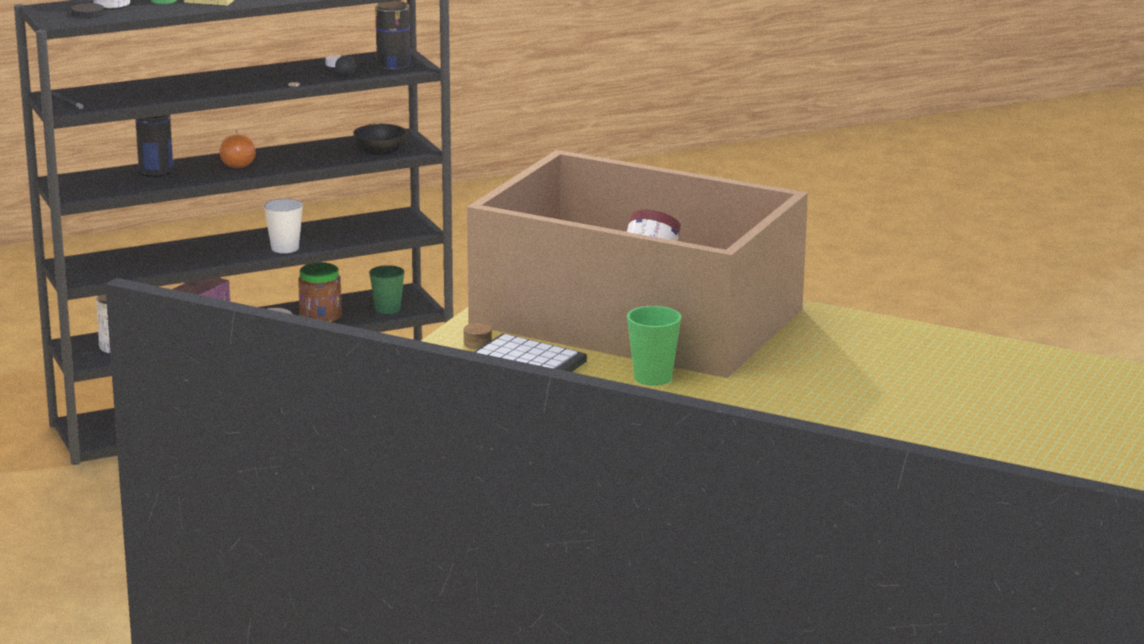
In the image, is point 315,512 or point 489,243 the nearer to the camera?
point 315,512

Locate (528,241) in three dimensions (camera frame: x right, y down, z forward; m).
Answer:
(-0.057, -0.106, 3.250)

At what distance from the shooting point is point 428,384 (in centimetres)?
249.2

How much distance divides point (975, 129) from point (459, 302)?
1812 millimetres

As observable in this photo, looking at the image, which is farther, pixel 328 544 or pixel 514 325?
pixel 514 325

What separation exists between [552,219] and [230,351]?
0.74 meters

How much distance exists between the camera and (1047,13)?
6786 mm

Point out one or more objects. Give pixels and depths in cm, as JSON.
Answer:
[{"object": "cylinder", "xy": [476, 335], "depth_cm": 325.7}]

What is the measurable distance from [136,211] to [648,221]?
2.86 m

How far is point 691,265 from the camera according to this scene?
3.15 metres

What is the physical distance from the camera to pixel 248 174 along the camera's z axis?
4723mm

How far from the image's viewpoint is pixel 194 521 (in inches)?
106.32

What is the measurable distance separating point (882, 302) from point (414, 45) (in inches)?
50.11

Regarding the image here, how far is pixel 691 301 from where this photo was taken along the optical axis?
316.9cm

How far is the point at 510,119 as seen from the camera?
6.23 metres

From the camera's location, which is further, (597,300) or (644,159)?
(644,159)

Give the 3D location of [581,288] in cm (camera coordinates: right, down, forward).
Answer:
(1.2, -4.3, 323.8)

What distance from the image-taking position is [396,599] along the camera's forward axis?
2.61 meters
